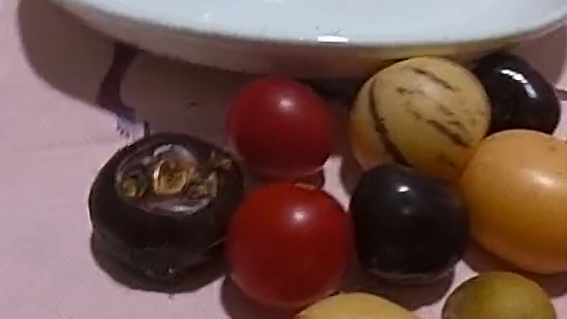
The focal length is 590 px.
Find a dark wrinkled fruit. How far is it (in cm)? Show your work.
Pixel: (167, 197)
Edges: (134, 271), (190, 136)
Span in the image = √((190 − 134)² + (271 − 136)²) = 146 px
True span ≈ 3.8 cm
Depth = focal length × true span / span in the image = 590 × 3.8 / 146 = 15.4 cm
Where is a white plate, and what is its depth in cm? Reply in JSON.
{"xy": [326, 4], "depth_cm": 22.5}
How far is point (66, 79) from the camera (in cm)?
20.0
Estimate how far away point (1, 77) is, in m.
0.20
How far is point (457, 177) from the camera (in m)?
0.15
